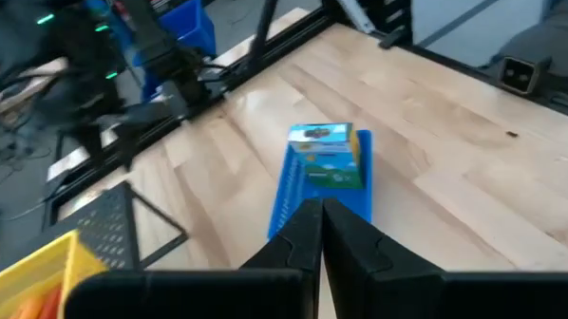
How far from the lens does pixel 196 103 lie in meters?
0.668

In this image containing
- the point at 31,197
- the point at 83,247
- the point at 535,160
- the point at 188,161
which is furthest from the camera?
the point at 31,197

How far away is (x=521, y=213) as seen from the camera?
0.316 metres

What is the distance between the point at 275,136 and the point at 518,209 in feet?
1.181

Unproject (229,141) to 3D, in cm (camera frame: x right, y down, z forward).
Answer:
(-10.2, -3.3, 58.2)

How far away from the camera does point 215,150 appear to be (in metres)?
0.581

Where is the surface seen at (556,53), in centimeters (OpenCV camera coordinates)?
(57.3, -22.3, 62.1)

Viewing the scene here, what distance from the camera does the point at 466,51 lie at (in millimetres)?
1732

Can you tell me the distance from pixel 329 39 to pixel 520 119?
1.379 feet

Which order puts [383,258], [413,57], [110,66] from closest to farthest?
[383,258] → [110,66] → [413,57]

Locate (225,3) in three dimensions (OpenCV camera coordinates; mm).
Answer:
(-657, -1766, 3480)

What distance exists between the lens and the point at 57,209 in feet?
2.097

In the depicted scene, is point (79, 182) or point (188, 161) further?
point (79, 182)

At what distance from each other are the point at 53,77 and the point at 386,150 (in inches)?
16.58

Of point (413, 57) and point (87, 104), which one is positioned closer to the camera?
point (87, 104)

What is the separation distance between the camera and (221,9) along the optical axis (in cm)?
340.7

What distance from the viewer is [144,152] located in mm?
668

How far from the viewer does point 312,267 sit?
6.2cm

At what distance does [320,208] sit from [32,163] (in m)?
3.350

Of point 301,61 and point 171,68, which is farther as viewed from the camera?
point 301,61

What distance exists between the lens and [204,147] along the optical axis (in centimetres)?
59.8

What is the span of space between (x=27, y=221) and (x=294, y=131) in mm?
2566

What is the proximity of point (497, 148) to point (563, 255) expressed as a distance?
0.459 feet
